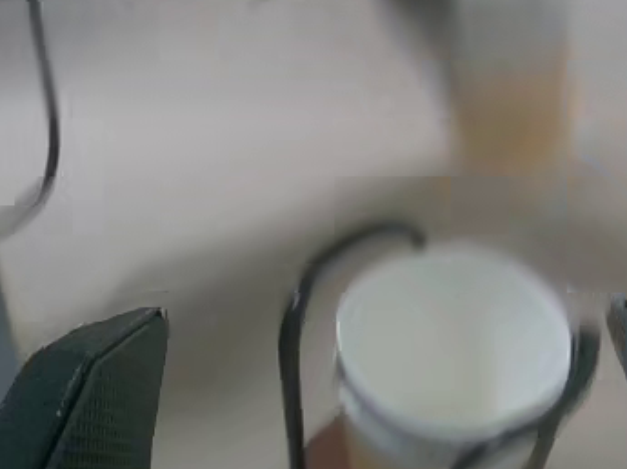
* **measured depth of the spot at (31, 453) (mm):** 63
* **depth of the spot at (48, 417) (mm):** 67
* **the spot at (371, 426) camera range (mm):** 196
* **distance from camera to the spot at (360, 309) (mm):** 202
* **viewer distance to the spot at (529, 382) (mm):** 185
